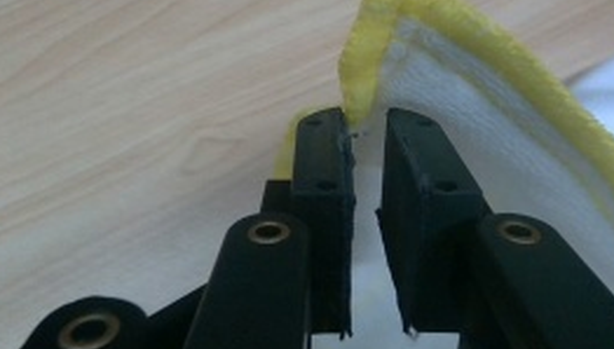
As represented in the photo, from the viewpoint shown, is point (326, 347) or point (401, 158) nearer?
point (401, 158)

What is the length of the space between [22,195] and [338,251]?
0.420 ft

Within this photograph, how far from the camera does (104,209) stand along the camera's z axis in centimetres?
16.1

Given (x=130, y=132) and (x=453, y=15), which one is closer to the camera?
(x=453, y=15)

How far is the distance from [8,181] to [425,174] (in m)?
0.145

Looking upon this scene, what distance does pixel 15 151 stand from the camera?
173 mm

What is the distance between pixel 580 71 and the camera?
16.9 centimetres

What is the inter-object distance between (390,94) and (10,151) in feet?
0.429

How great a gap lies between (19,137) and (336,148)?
0.131 m

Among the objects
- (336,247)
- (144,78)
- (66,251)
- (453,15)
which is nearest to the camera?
(336,247)

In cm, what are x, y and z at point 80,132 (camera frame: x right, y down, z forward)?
(-7.7, -1.5, 17.4)

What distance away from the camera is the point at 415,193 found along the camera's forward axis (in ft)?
0.269

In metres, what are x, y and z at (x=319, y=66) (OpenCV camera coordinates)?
(0.005, -0.038, 0.178)

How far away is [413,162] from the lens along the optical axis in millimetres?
88

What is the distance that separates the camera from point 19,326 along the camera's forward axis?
0.485ft

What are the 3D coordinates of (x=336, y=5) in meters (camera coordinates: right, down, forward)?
(0.011, -0.064, 0.190)

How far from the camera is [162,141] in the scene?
17.0 centimetres

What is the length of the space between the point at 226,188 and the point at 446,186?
0.093 m

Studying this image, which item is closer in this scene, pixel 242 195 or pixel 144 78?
pixel 242 195

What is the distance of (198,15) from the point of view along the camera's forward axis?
7.60 inches

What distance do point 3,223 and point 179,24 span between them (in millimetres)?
91

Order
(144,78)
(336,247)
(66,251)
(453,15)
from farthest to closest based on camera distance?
(144,78) → (66,251) → (453,15) → (336,247)

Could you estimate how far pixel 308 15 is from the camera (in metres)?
0.189
